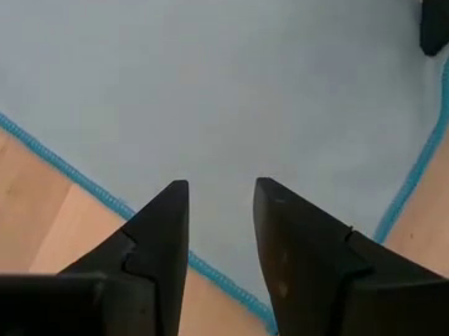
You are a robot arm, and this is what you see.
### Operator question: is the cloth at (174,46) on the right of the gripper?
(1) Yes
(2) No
2

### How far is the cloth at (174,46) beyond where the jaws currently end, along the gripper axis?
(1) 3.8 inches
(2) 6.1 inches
2

